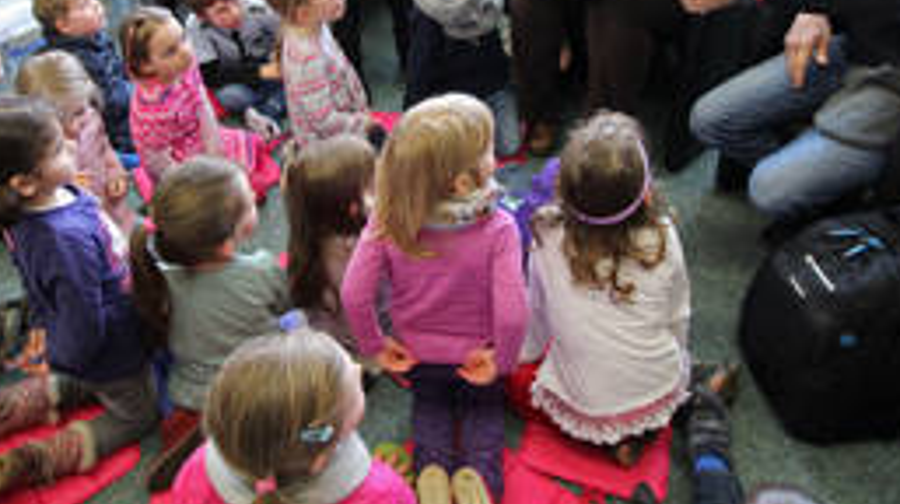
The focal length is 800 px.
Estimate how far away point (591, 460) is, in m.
1.650
